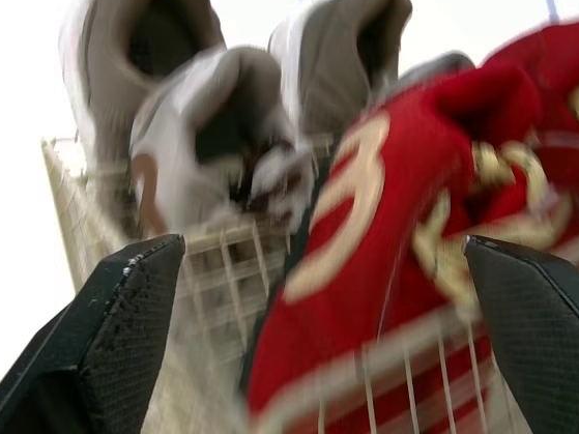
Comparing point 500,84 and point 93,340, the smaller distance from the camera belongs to point 93,340.
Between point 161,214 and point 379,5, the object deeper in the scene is point 379,5.
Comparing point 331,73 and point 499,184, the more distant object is point 331,73.
